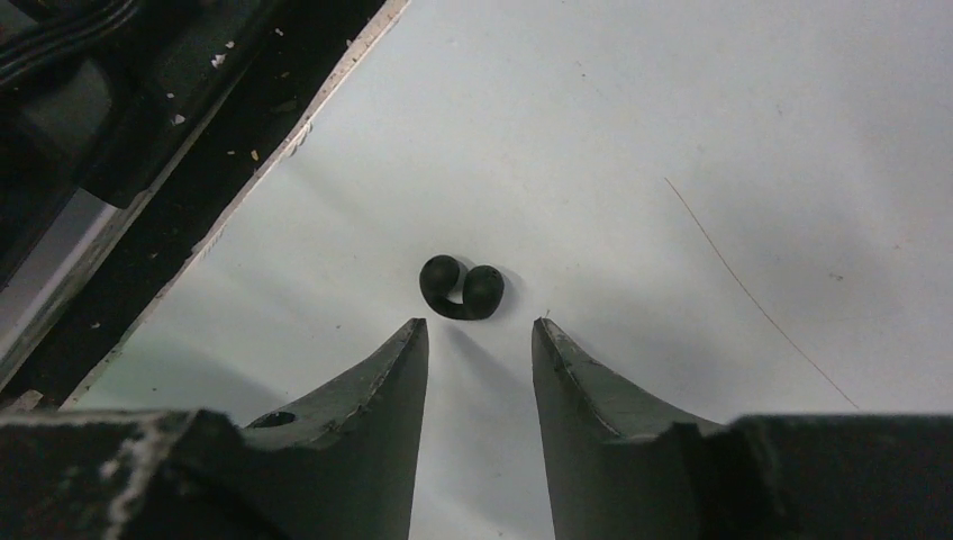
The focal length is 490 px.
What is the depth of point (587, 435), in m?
0.071
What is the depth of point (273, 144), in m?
0.134
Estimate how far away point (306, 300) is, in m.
0.156
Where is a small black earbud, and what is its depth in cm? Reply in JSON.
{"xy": [442, 270], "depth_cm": 15.3}
